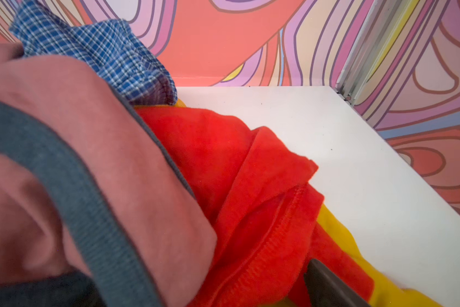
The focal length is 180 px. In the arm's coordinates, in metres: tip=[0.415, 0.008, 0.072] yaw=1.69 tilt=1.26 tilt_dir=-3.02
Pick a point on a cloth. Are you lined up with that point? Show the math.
Cloth: at (104, 44)
Going straight down, the gripper lands at: (212, 299)
Offset right in the picture ≈ -0.087 m
Offset up in the picture ≈ 0.136 m
Picture right, in the arm's axes = (cos(yaw), sin(yaw)) = (cos(1.69), sin(1.69)) = (-0.119, 0.993)
Picture up, in the arm's axes = (-sin(yaw), cos(yaw)) = (-0.993, -0.119)
Move = offset right × picture right + offset up × picture up = -0.087 × (-0.119, 0.993) + 0.136 × (-0.993, -0.119) = (-0.125, -0.103) m
New position = tip + move = (0.415, 0.008) + (-0.125, -0.103) = (0.290, -0.095) m
Length of the move = √((-0.125)² + (-0.103)²) = 0.162 m
Lined up (within 0.02 m)? 0.162 ≥ 0.02, so no
